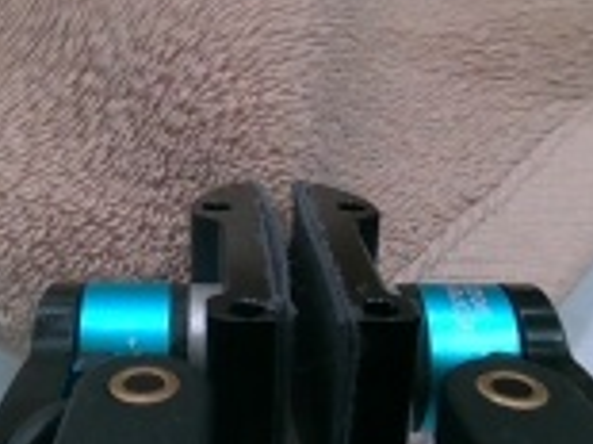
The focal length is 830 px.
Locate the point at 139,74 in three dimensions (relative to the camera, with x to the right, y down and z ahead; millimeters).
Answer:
(-29, -27, 148)

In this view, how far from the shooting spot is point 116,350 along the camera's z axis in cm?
8.1

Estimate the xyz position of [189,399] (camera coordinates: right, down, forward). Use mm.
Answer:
(-9, 15, 69)

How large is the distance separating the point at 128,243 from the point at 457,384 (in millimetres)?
69

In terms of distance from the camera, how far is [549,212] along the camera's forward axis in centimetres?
15.2

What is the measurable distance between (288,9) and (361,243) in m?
0.081

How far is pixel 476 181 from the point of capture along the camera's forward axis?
15.7 cm

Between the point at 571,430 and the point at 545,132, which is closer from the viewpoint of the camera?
the point at 571,430

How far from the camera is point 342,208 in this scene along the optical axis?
104 mm

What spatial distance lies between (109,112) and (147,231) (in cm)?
2.6

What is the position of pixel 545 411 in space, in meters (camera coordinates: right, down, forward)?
(0.020, 0.016, 0.072)

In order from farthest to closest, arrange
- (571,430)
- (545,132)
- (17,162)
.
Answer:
(545,132) → (17,162) → (571,430)

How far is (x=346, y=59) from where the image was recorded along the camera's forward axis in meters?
0.164

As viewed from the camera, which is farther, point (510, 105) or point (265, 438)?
point (510, 105)

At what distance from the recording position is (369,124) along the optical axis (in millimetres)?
161

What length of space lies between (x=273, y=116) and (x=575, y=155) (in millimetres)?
60

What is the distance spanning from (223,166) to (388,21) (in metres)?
0.057

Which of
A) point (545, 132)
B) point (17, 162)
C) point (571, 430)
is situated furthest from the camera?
point (545, 132)

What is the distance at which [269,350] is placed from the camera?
0.258 feet

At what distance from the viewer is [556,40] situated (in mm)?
180

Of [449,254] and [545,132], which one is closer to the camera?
[449,254]

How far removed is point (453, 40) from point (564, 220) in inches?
1.86

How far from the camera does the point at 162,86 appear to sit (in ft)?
0.481
